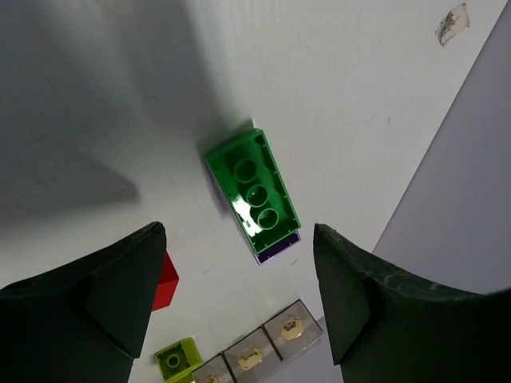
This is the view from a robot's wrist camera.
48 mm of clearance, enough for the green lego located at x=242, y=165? yes
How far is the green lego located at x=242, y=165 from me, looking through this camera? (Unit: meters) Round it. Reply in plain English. The green lego located at x=242, y=165 has a depth from the camera of 0.16 m.
